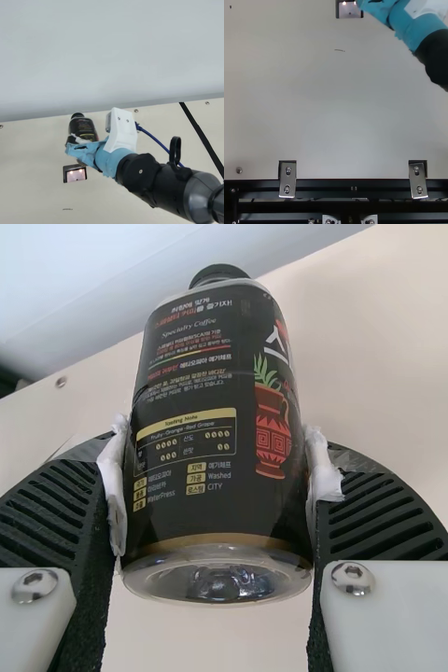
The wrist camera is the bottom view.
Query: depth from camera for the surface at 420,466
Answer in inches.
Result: The surface at 420,466 sits about 7.2 inches away.
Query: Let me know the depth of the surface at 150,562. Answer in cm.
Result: Its depth is about 9.0 centimetres.
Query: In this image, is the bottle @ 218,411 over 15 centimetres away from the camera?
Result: No
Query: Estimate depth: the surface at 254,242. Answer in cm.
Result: 32.5 centimetres or so.
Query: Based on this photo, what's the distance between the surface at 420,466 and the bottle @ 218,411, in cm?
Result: They're about 13.4 centimetres apart.
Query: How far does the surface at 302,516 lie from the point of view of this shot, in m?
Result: Depth: 0.096 metres.
